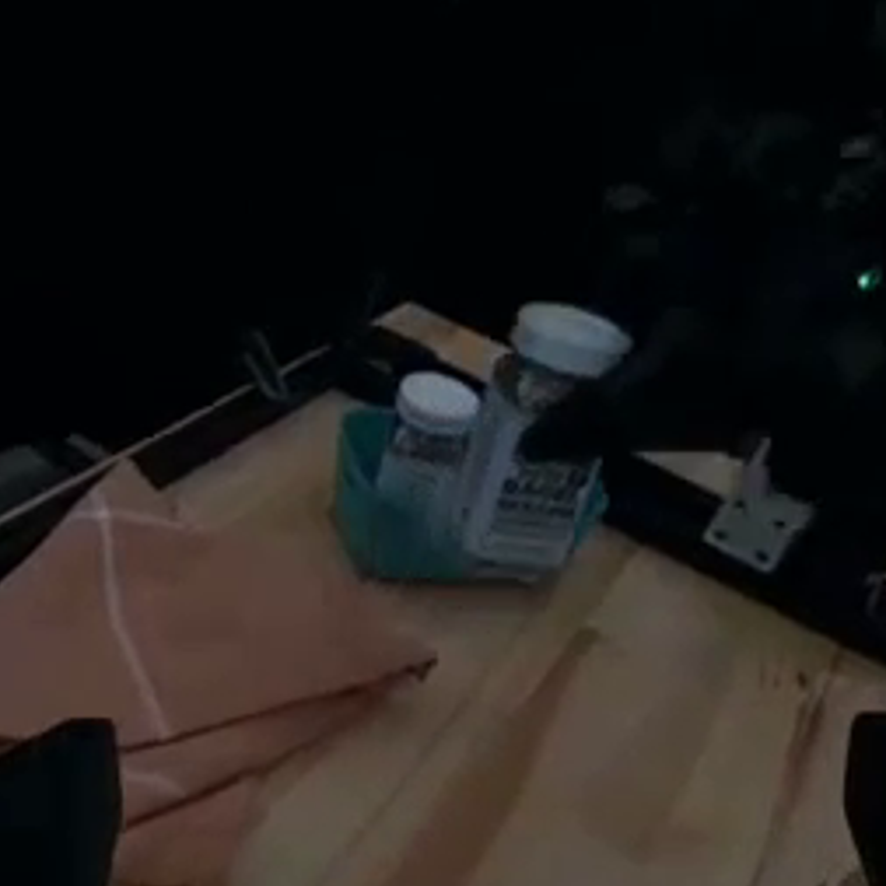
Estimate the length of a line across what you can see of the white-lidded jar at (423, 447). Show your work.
True size ~ 7.6 cm
Opposite edges: (406, 507), (445, 376)
Apparent size = sqrt((445 - 406)**2 + (507 - 376)**2) = 137 px
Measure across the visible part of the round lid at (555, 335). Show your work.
True size ~ 4.2 cm
Opposite edges: (515, 322), (622, 357)
Apparent size = sqrt((622 - 515)**2 + (357 - 322)**2) = 113 px
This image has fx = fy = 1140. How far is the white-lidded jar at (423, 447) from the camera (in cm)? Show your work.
Distance = focal length * true size / apparent size = 1140 * 7.6 / 137 = 63.2 cm
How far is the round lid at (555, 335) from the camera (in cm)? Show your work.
Distance = focal length * true size / apparent size = 1140 * 4.2 / 113 = 42.4 cm
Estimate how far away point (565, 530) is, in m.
0.464
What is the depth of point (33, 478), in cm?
208.8
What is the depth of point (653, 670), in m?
0.659
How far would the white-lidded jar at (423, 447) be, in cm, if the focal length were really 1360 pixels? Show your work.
Distance = focal length * true size / apparent size = 1360 * 7.6 / 137 = 75.4 cm
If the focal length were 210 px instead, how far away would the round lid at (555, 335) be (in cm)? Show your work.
Distance = focal length * true size / apparent size = 210 * 4.2 / 113 = 7.8 cm
